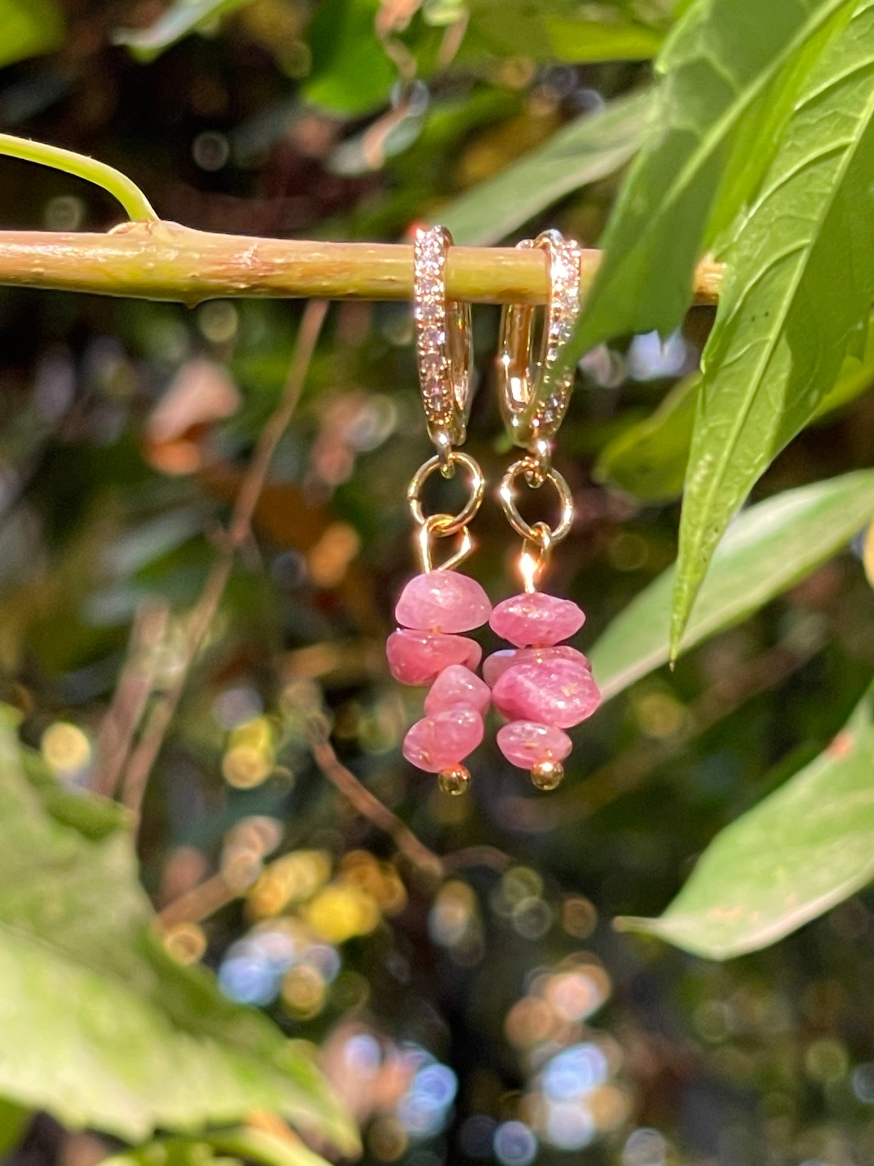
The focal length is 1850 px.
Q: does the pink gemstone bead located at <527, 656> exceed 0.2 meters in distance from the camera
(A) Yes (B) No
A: (B) No
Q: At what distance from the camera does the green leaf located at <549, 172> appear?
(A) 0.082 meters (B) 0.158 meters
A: (B) 0.158 meters
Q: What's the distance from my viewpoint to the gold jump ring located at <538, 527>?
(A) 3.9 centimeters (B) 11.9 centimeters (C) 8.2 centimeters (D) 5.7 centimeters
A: (B) 11.9 centimeters
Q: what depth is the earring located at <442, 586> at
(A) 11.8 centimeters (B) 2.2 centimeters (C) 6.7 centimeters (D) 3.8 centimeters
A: (A) 11.8 centimeters
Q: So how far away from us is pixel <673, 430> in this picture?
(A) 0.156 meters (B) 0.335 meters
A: (A) 0.156 meters
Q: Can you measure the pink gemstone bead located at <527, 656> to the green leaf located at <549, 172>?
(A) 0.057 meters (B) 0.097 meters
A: (A) 0.057 meters
